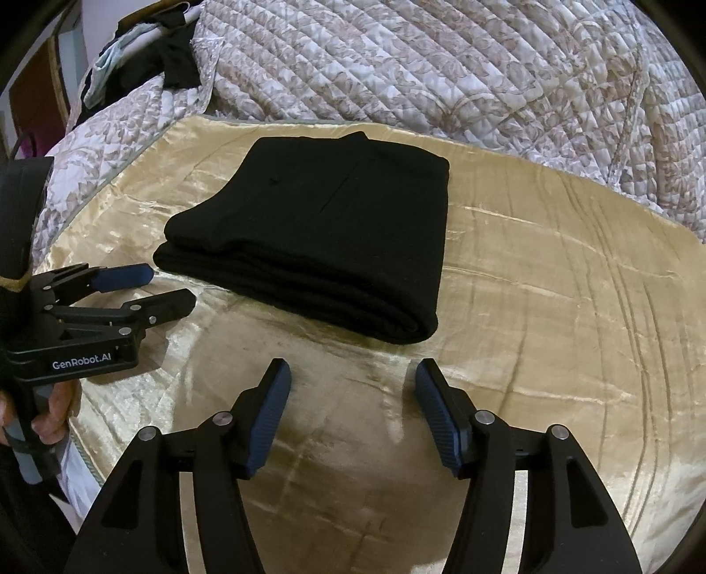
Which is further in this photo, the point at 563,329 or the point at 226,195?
the point at 226,195

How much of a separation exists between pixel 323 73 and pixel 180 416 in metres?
0.48

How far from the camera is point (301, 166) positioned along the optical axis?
209mm

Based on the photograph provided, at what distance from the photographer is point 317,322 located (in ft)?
0.46

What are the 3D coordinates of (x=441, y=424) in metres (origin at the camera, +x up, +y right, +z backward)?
(-0.043, 0.030, -0.079)

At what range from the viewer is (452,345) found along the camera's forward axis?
0.13 meters

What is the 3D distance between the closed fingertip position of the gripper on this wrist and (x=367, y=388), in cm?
1.5

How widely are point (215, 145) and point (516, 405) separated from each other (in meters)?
0.48

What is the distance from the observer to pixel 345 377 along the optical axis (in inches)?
4.76

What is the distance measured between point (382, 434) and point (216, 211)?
173 mm

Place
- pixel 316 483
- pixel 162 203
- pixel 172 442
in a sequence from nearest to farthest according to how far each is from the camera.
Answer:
pixel 172 442, pixel 316 483, pixel 162 203

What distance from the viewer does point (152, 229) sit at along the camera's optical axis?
0.23m

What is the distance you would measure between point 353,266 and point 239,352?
0.07m

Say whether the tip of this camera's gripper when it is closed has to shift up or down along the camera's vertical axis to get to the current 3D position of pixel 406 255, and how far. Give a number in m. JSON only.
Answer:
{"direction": "up", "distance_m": 0.058}

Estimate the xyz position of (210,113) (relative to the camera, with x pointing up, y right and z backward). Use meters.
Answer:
(0.376, -0.290, -0.408)

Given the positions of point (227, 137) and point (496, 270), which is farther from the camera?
point (227, 137)

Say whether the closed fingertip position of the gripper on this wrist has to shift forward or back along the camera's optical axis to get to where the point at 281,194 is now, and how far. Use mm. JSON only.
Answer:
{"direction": "forward", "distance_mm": 51}

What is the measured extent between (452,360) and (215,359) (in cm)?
12.3

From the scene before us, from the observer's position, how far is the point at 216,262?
0.505ft

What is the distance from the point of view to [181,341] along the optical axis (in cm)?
14.0

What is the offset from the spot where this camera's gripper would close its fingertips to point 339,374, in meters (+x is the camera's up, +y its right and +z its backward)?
(0.000, -0.006, 0.007)

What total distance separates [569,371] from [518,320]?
1.74 inches

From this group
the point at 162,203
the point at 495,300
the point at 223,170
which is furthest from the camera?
the point at 223,170

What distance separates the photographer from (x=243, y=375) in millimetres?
124

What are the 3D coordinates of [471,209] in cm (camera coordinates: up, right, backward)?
(7.2, 10.0, -20.1)

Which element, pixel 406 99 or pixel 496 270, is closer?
pixel 496 270

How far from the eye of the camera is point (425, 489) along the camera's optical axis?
0.280ft
